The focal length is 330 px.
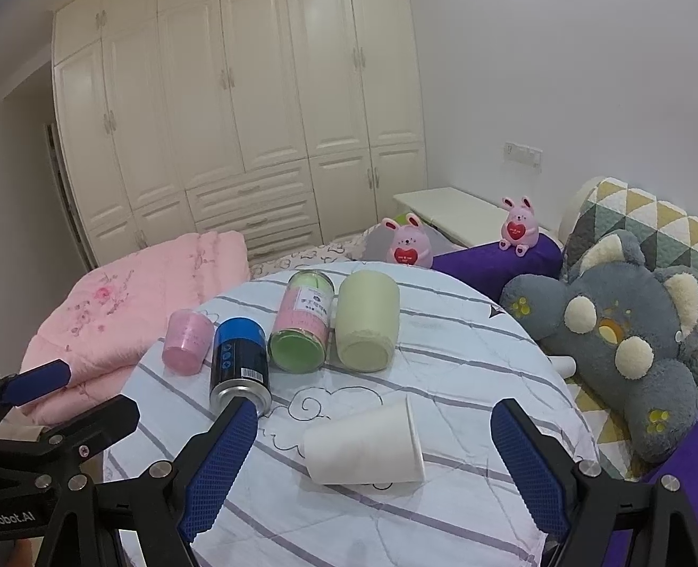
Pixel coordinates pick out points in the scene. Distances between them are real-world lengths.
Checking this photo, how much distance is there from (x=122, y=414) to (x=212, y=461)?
7.0cm

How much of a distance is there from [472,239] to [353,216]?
3.654 feet

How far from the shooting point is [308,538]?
0.194 m

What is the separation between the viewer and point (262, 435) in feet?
0.966

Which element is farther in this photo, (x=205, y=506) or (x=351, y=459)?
(x=351, y=459)

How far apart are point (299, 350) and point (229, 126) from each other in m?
1.813

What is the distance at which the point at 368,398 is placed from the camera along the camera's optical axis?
1.042 ft

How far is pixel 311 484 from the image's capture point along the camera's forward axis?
23.9cm

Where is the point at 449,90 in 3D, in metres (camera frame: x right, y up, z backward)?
(0.540, 1.113, -1.567)

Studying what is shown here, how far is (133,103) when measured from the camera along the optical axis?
1429 millimetres

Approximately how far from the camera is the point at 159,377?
386 mm

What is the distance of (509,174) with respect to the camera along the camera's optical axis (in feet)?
4.404

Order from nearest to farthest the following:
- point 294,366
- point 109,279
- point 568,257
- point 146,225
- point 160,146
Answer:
point 294,366 < point 568,257 < point 109,279 < point 160,146 < point 146,225

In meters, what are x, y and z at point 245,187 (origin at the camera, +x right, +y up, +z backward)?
(-0.638, 0.596, -1.901)

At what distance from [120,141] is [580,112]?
2.311m

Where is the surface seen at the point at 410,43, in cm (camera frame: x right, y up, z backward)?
(35.8, 156.9, -168.3)

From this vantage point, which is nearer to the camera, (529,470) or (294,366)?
(529,470)

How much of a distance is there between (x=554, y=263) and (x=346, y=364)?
0.781 meters

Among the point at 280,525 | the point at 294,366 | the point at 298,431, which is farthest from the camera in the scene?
the point at 294,366

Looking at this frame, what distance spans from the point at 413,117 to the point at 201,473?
7.374 ft

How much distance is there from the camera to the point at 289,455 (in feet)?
0.881

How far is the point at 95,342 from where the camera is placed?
75.0 cm

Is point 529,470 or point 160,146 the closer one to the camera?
point 529,470
